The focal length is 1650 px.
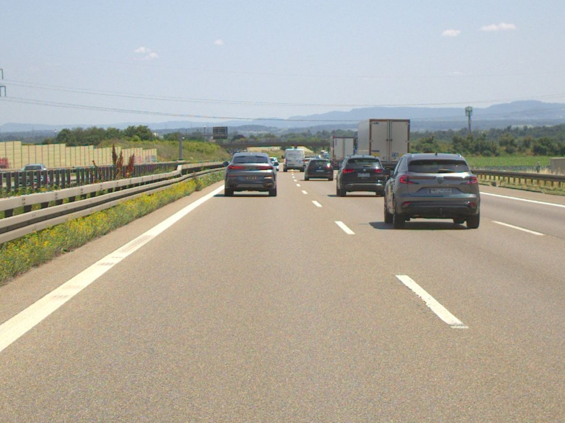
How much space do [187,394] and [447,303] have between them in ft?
21.9

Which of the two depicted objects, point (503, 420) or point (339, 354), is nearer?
point (503, 420)

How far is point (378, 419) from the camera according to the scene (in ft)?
31.1

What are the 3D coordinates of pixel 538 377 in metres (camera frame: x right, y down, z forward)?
(1.75, 1.13, 11.31)

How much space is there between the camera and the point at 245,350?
12.8 meters

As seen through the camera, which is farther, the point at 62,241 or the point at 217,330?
the point at 62,241

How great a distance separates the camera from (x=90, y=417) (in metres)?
9.52

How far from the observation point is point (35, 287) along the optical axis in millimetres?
18381

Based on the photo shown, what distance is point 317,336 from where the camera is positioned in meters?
13.8

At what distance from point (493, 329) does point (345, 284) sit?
15.9 feet

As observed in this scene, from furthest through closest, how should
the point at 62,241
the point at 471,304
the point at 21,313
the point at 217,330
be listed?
the point at 62,241 > the point at 471,304 > the point at 21,313 > the point at 217,330

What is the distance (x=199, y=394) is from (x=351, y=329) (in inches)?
163

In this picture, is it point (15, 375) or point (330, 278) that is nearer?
point (15, 375)

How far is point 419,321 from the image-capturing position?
15.0 m

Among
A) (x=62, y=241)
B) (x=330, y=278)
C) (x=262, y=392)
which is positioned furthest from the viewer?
(x=62, y=241)

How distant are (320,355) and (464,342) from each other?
158 cm

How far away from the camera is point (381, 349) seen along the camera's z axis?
12.9 meters

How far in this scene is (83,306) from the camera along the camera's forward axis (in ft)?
53.4

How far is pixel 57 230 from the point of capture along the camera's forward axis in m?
24.8

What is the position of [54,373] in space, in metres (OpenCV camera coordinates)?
(-1.58, 1.12, 11.50)

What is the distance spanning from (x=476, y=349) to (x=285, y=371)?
81.4 inches

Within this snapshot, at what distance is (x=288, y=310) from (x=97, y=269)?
5.72 meters

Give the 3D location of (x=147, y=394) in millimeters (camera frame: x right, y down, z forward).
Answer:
(-852, 1152, 10500)
